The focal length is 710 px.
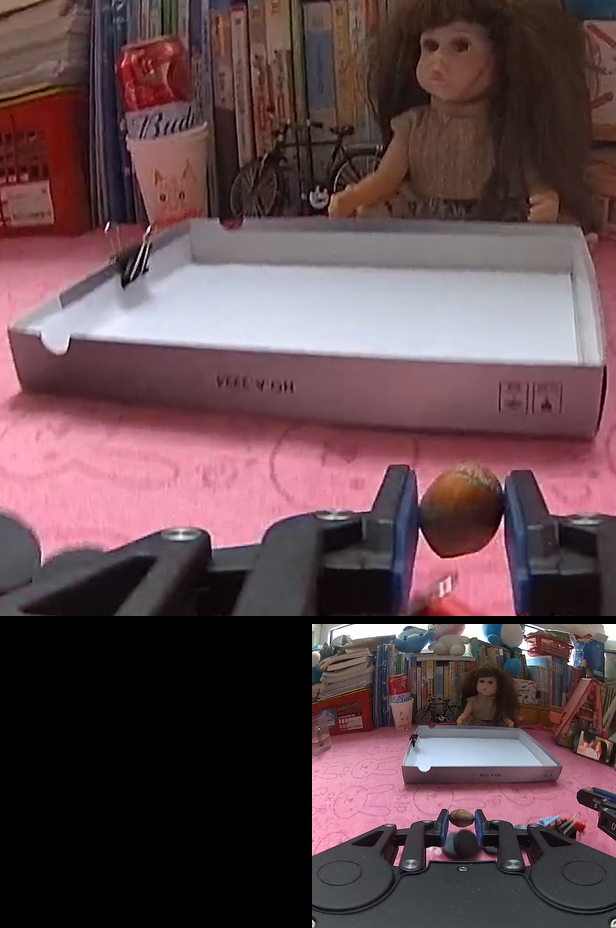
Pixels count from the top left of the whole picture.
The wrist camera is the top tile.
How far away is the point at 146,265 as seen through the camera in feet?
1.636

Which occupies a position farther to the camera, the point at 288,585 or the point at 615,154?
the point at 615,154

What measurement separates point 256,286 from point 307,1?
32.2 centimetres

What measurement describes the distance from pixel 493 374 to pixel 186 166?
1.401 ft

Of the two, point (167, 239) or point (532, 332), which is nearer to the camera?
point (532, 332)

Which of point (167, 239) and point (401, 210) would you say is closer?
point (167, 239)

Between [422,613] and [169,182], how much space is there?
513 millimetres

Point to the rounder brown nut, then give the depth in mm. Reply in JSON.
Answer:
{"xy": [463, 508], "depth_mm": 118}

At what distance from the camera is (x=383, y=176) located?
0.575m

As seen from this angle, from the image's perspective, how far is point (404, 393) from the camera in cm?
29.9

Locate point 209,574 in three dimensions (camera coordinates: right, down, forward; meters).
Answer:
(-0.014, 0.034, 0.088)

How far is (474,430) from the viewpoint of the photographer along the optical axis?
29.6 cm

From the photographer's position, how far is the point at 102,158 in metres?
0.710

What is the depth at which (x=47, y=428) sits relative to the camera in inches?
13.05

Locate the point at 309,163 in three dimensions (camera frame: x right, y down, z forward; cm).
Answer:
(-0.1, -14.0, 68.1)

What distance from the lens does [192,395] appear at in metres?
0.334

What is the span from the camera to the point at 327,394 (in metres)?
0.310

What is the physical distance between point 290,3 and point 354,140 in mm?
153
